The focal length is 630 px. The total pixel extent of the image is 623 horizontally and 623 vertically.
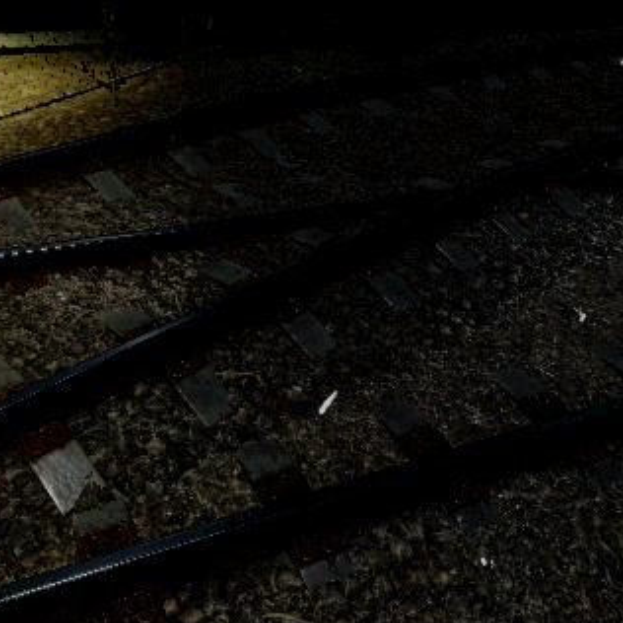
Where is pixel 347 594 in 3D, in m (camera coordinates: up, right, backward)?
(-1.09, 0.13, -2.42)

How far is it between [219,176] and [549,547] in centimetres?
337

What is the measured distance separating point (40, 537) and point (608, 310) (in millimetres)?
3598

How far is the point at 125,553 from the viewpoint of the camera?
7.16ft

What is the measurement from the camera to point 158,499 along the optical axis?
8.57 feet

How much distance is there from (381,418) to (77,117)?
13.5 feet

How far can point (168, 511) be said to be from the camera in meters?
2.57

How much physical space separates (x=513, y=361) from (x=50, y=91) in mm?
5339

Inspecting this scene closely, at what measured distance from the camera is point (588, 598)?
2.63 m

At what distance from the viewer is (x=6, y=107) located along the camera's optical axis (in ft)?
19.5

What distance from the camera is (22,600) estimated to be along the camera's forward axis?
201cm

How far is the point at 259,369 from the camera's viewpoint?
3.25 metres

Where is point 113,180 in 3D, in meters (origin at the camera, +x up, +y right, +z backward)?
(0.95, -1.46, -4.52)

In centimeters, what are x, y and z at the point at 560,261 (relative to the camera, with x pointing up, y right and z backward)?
(35, 172, -461)

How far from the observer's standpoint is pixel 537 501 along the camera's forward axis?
2.90 meters

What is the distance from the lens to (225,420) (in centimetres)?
298
